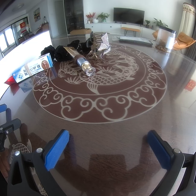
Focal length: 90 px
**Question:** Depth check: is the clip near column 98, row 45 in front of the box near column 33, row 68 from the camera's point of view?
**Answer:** Yes.

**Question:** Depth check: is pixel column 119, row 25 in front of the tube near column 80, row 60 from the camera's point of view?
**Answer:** No.

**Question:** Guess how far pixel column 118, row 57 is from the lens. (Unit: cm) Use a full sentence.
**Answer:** From the lens, pixel column 118, row 57 is about 24.3 cm away.

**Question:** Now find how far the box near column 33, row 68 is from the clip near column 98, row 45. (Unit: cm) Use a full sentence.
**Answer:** The estimated distance from the box near column 33, row 68 to the clip near column 98, row 45 is 19.7 cm.

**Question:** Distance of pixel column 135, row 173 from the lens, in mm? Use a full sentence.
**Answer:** From the viewpoint of this photo, pixel column 135, row 173 is 75 mm away.

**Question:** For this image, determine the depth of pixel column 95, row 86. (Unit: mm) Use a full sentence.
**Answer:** In this image, the depth of pixel column 95, row 86 is roughly 170 mm.

